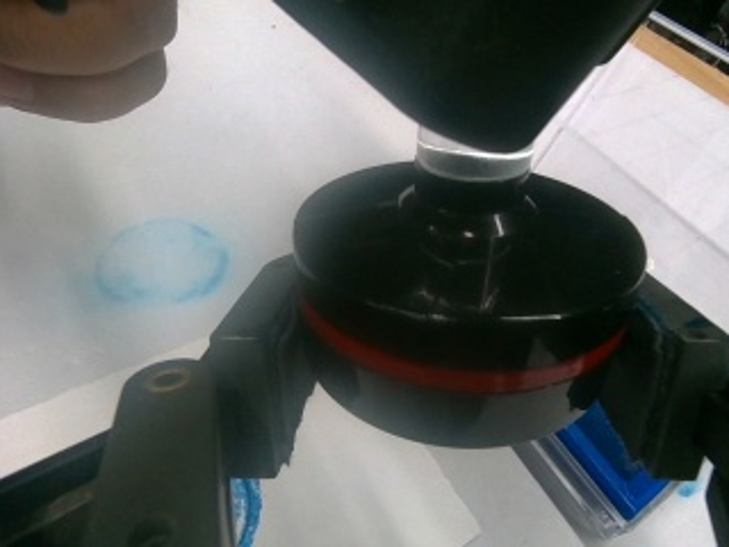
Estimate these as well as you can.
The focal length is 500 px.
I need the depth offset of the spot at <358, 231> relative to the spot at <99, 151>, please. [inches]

-6.3

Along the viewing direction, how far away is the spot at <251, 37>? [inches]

12.8

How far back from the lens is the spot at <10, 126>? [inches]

9.8

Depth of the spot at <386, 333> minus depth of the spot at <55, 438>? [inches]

-3.4

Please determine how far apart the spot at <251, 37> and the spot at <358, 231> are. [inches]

11.5

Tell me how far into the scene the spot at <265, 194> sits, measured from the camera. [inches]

9.2

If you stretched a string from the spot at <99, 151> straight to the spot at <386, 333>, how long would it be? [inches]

8.8

